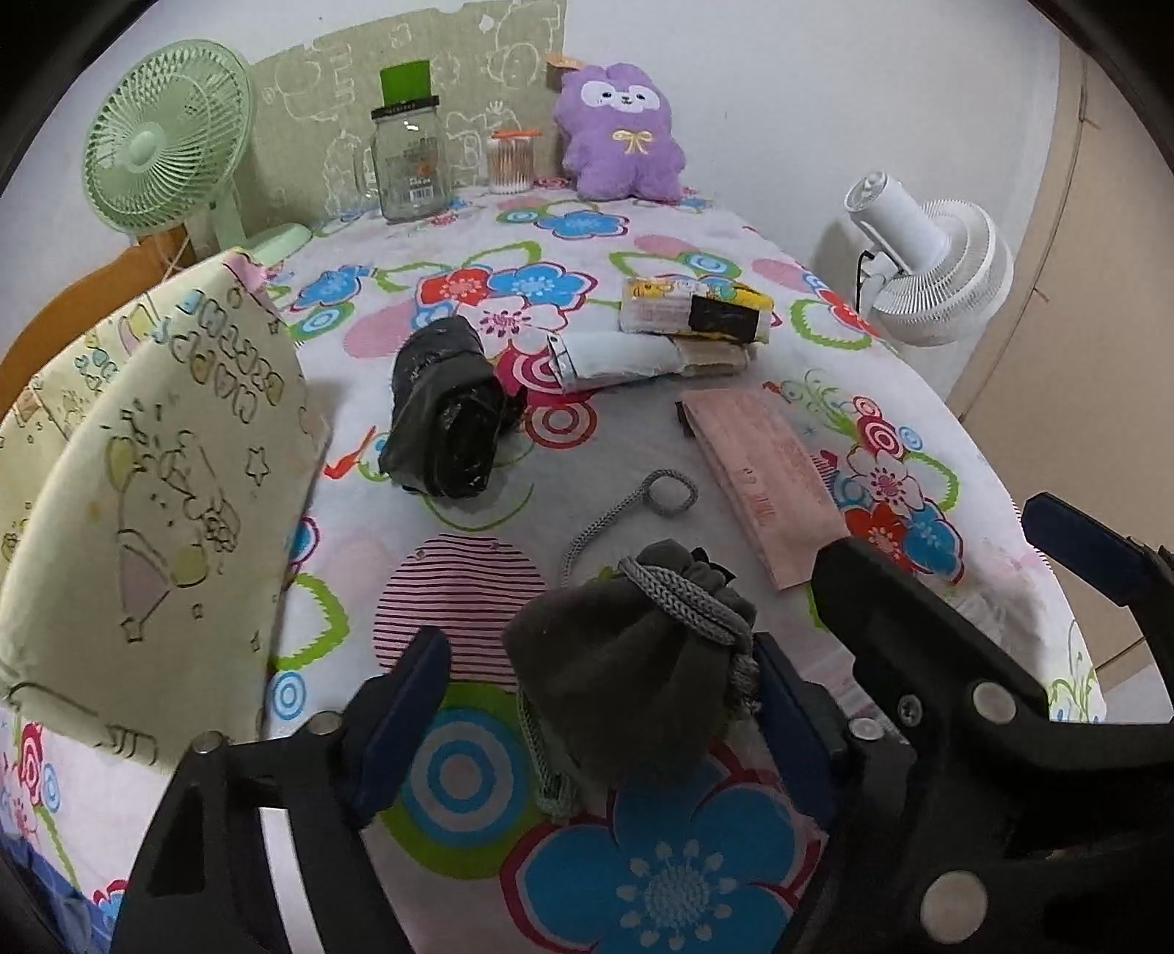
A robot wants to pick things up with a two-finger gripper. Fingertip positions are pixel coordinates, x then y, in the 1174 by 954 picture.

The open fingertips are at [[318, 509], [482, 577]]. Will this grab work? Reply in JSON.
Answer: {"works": false, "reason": "misses"}

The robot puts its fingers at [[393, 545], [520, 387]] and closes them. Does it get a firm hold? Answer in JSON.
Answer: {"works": true}

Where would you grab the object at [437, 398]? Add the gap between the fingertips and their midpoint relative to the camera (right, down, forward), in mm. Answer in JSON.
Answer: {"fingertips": [[386, 408], [544, 504]], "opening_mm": 82, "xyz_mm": [-48, -22, 150]}

